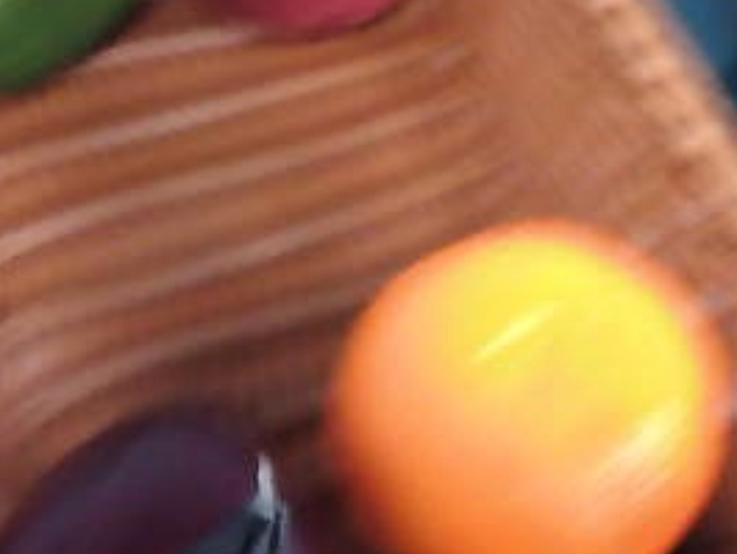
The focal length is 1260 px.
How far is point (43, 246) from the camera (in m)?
0.309
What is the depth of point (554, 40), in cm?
30.8
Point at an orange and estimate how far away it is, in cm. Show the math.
Location: (529, 385)
Edges: (382, 290), (673, 545)
Span in the image = sqrt((673 - 382)**2 + (545 - 290)**2) = 387 px
Physical span ~ 7.5 cm
Depth = focal length * physical span / span in the image = 1260 * 7.5 / 387 = 24.4 cm
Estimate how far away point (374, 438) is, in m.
0.237
